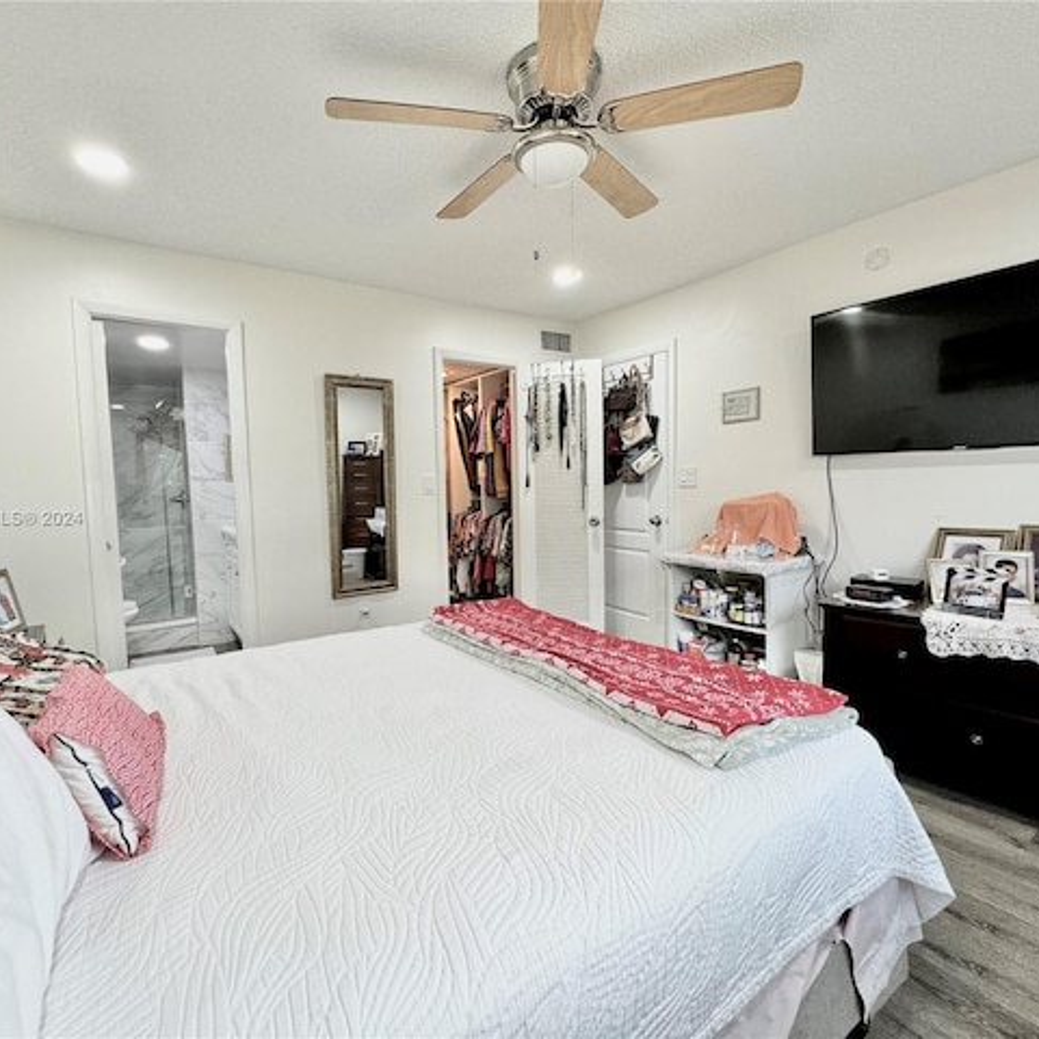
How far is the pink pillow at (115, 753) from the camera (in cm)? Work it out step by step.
Edge pixels: (55, 683), (152, 839)
True size ≈ 32.8 cm
Apparent size = sqrt((152 - 55)^2 + (839 - 683)^2) = 184 px
Focal length ≈ 560 px
Distance from the camera = focal length * true size / apparent size = 560 * 32.8 / 184 = 99.8 cm
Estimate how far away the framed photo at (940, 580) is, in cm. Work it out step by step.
Edge pixels: (938, 558), (938, 606)
True size ≈ 20.3 cm
Apparent size = 606 - 558 = 48 px
Distance from the camera = focal length * true size / apparent size = 560 * 20.3 / 48 = 236.8 cm
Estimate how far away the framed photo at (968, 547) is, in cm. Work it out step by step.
Edge pixels: (933, 544), (1014, 546)
True size ≈ 35.0 cm
Apparent size = sqrt((1014 - 933)^2 + (546 - 544)^2) = 81 px
Distance from the camera = focal length * true size / apparent size = 560 * 35.0 / 81 = 242.0 cm
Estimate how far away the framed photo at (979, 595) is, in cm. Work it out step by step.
Edge pixels: (945, 587), (1006, 597)
True size ≈ 24.7 cm
Apparent size = sqrt((1006 - 945)^2 + (597 - 587)^2) = 62 px
Distance from the camera = focal length * true size / apparent size = 560 * 24.7 / 62 = 223.1 cm
